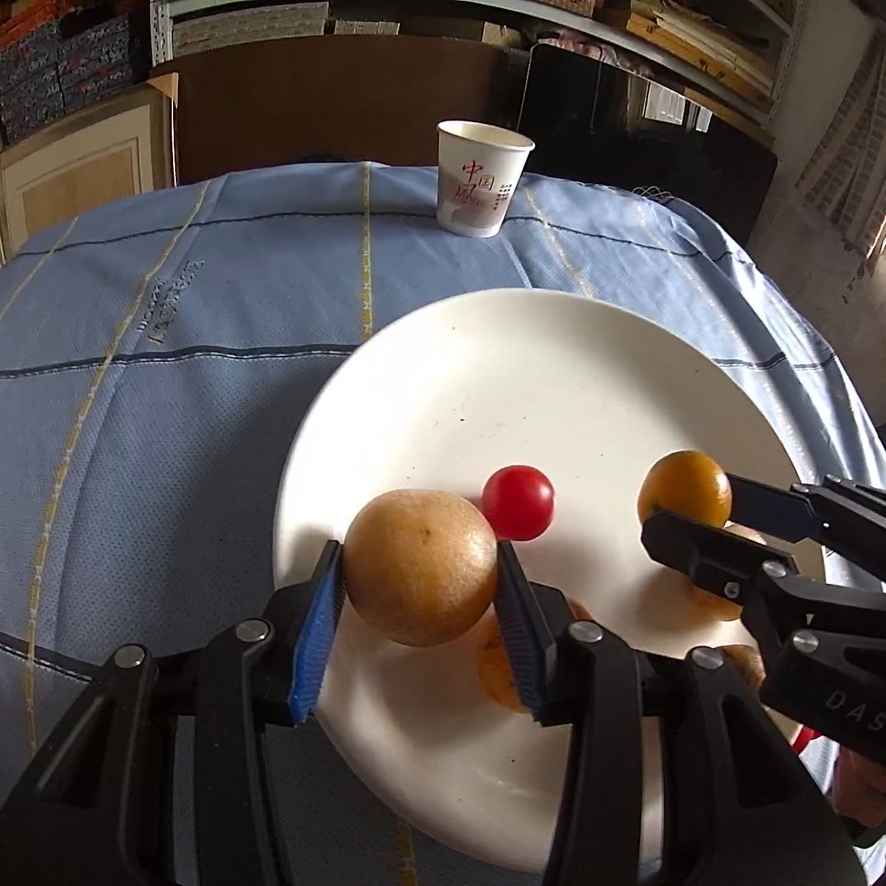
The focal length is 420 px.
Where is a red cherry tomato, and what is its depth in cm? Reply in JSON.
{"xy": [518, 502], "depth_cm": 14.0}
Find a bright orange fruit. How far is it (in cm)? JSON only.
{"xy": [685, 486], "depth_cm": 12.1}
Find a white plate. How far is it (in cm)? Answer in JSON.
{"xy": [559, 382], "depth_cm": 20.2}
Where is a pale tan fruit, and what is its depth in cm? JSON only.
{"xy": [421, 566], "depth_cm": 10.0}
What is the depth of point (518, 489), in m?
0.141
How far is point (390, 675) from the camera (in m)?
0.118
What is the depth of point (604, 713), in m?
0.053
